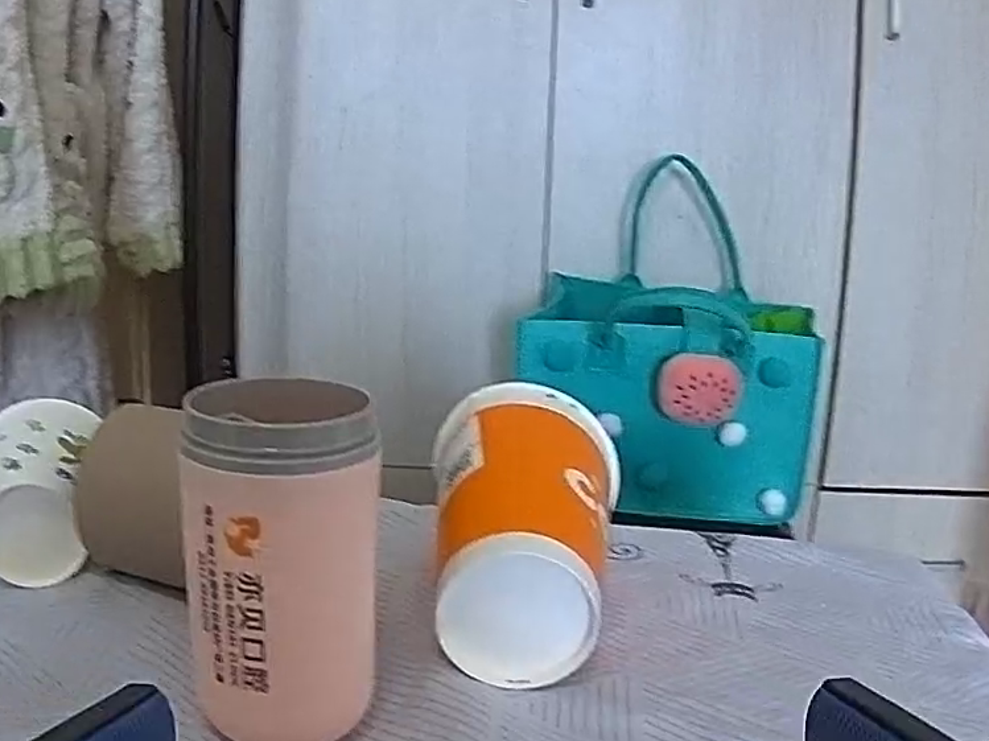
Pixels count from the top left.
hey, quick one: which side does the pink cup at x=280, y=457 need to scoot toward to be centred horizontally in the picture?
right
Is the orange paper cup at x=523, y=462 under 3 centimetres across?
no
So to get the orange paper cup at x=523, y=462 to the teal felt bag at x=707, y=386, are we moving it closer to the camera or farther from the camera?
farther
For the pink cup at x=280, y=457 to end up at the teal felt bag at x=707, y=386, does it shift right or left?
right
In the wrist camera image, does the teal felt bag at x=707, y=386 need to be moved right or left to be at the orange paper cup at x=523, y=462?
left
